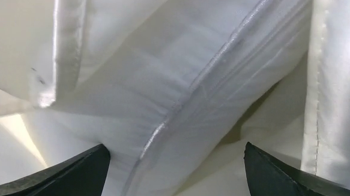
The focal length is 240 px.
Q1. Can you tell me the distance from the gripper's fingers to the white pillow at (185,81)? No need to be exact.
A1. 2 inches

